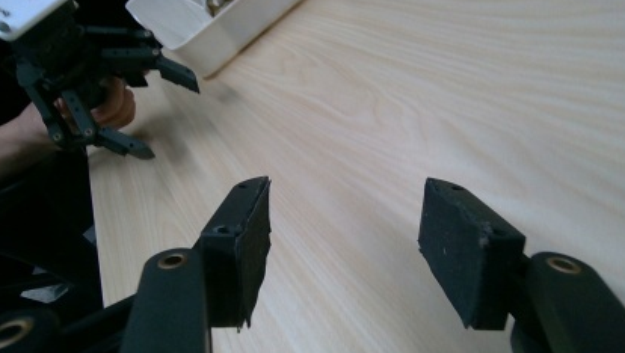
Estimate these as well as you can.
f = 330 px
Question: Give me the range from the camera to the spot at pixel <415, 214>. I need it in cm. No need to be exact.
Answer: Approximately 17 centimeters.

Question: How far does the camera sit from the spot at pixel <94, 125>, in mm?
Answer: The depth is 264 millimeters.

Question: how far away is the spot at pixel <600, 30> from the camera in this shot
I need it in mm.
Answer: About 183 millimeters from the camera.

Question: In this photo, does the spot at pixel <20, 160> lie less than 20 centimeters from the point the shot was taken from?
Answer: no

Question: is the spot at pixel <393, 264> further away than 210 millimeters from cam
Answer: no

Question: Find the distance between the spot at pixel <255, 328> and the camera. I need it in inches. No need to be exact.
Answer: Looks like 7 inches.

